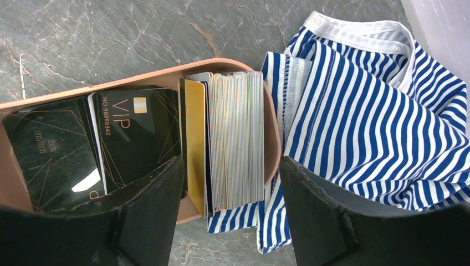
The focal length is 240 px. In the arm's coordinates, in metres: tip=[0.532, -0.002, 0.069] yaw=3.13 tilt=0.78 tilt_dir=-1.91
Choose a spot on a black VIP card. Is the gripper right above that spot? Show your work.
Black VIP card: pixel (46, 127)
Spot straight below the gripper: (231, 160)
Offset right in the image ≈ -0.112 m
Offset up in the image ≈ 0.020 m
Image right, in the arm's axes = (cos(yaw), sin(yaw)) = (cos(3.13), sin(3.13)) = (-1.000, 0.012)
Image up, in the arm's axes = (-sin(yaw), cos(yaw)) = (-0.012, -1.000)
Move = offset right × image right + offset up × image up = -0.112 × (-1.000, 0.012) + 0.020 × (-0.012, -1.000) = (0.112, -0.021) m
Goal = tip + move = (0.532, -0.002) + (0.112, -0.021) = (0.644, -0.023) m
Distance to move = √(0.112² + (-0.021)²) = 0.114 m
Lined up (within 0.02 m)? 0.114 ≥ 0.02, so no
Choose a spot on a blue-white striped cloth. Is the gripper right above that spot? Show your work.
Blue-white striped cloth: pixel (371, 101)
Spot straight below the gripper: (231, 160)
Offset right in the image ≈ 0.126 m
Offset up in the image ≈ 0.035 m
Image right, in the arm's axes = (cos(yaw), sin(yaw)) = (cos(3.13), sin(3.13)) = (-1.000, 0.012)
Image up, in the arm's axes = (-sin(yaw), cos(yaw)) = (-0.012, -1.000)
Move = offset right × image right + offset up × image up = 0.126 × (-1.000, 0.012) + 0.035 × (-0.012, -1.000) = (-0.126, -0.033) m
Goal = tip + move = (0.532, -0.002) + (-0.126, -0.033) = (0.406, -0.035) m
Distance to move = √((-0.126)² + (-0.033)²) = 0.130 m
Lined up (within 0.02 m)? 0.130 ≥ 0.02, so no
